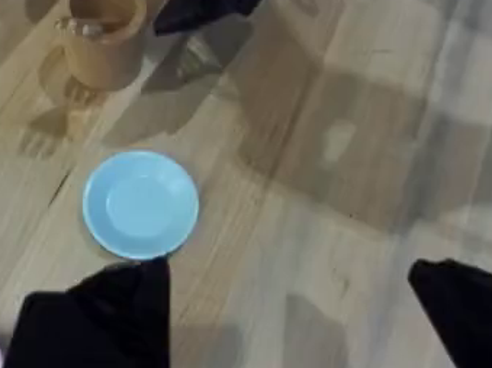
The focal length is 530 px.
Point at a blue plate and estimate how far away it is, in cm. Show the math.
Position in the image: (141, 193)
Endpoints: (83, 205), (198, 205)
Apparent size = 198 - 83 = 115 px
True size ~ 7.8 cm
Depth = focal length * true size / apparent size = 530 * 7.8 / 115 = 35.9 cm
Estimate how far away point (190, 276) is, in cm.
36.1
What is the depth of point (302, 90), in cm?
41.6
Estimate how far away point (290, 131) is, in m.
0.40
